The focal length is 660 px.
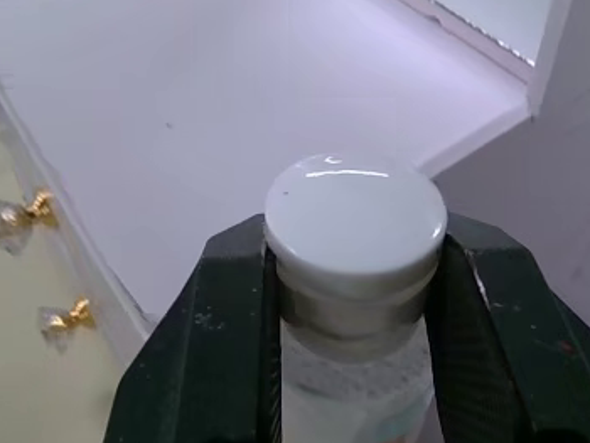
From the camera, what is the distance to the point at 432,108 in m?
0.18

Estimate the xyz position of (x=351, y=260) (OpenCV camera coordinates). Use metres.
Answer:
(0.007, 0.004, 0.079)

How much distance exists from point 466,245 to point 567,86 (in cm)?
10.4

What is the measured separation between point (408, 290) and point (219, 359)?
2.8 centimetres

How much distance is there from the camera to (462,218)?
9.0 centimetres

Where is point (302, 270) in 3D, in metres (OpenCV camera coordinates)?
(0.001, 0.006, 0.080)

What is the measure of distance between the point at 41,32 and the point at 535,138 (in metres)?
0.15

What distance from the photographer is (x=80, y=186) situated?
16.2cm

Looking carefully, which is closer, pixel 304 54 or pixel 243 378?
pixel 243 378

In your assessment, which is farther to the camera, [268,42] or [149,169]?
[268,42]

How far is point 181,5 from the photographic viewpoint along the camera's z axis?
0.710 ft

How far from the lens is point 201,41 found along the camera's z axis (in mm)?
203

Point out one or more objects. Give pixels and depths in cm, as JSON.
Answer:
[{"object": "white-capped bottle", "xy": [354, 223], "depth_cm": 8.3}]

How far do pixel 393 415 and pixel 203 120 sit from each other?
10.0cm

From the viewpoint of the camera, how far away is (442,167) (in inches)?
6.23

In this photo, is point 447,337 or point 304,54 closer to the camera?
point 447,337

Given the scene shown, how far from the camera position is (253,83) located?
0.621 ft

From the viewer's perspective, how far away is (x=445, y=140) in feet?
0.56
